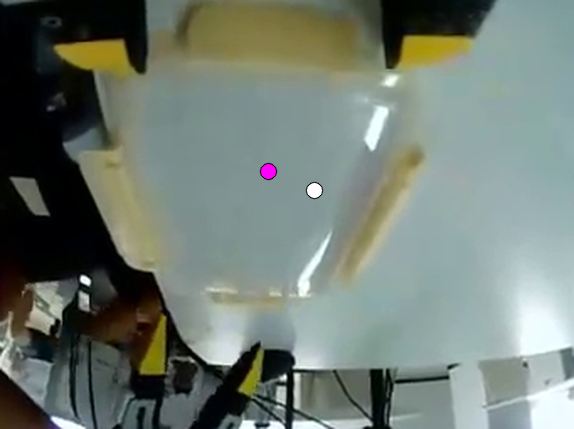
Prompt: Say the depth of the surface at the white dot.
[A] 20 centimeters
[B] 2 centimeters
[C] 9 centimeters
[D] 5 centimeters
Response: [A] 20 centimeters

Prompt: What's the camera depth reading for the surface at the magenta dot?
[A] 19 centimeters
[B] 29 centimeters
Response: [A] 19 centimeters

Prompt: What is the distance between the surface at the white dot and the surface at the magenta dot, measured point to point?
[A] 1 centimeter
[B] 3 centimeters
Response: [B] 3 centimeters

